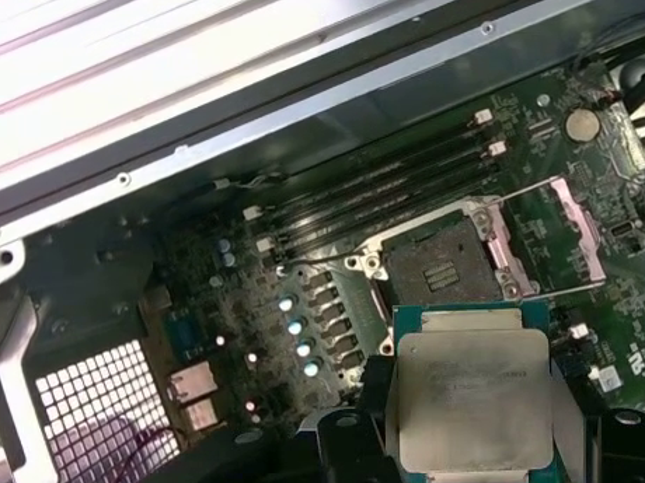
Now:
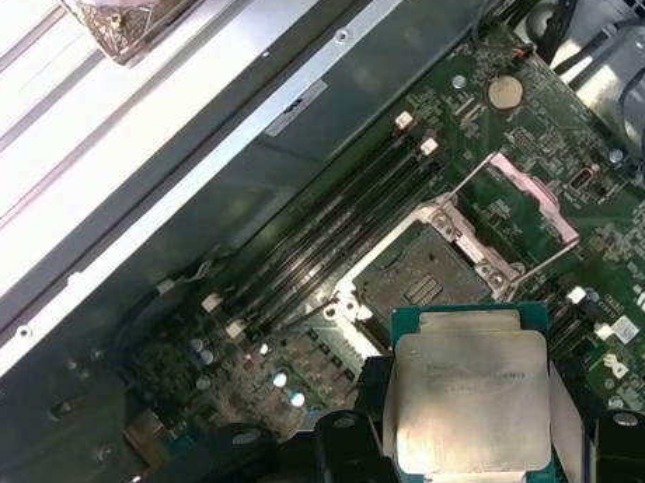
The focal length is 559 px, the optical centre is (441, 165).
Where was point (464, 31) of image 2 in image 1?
[566, 57]
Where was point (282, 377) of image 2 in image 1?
[288, 303]
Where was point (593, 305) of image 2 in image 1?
[590, 346]
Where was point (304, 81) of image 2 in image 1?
[441, 56]
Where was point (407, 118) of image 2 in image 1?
[487, 116]
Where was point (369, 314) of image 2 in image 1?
[386, 277]
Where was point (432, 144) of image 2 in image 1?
[501, 148]
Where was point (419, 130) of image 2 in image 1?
[493, 131]
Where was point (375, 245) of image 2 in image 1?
[413, 218]
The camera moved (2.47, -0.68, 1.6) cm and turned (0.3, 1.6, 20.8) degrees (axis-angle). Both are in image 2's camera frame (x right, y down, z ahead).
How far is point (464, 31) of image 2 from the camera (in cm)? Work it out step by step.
In image 1: (566, 57)
Lens distortion: small
Corrected for the turn = (566, 57) rotated by (-0.3, -1.6, -20.8) degrees = (504, 26)
Parallax in x = 504 - 464 = 40 px
Pixels from centre = 504 - 441 = 63 px
Depth = (focal length × move right - pixels from centre × move ahead) / parallax = (559 × 2.47 - 63 × 1.6) / 40 = (1380.73 - 100.8) / 40 = 1279.93 / 40 = 32.0 cm
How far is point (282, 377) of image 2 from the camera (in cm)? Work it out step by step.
In image 1: (288, 303)
Lens distortion: small
Corrected for the turn = (288, 303) rotated by (-0.3, -1.6, -20.8) degrees = (331, 356)
Parallax in x = 331 - 282 = 49 px
Pixels from centre = 331 - 441 = -110 px
Depth = (focal length × move right - pixels from centre × move ahead) / parallax = (559 × 2.47 - (-110) × 1.6) / 49 = (1380.73 - (-176)) / 49 = 1556.73 / 49 = 31.8 cm
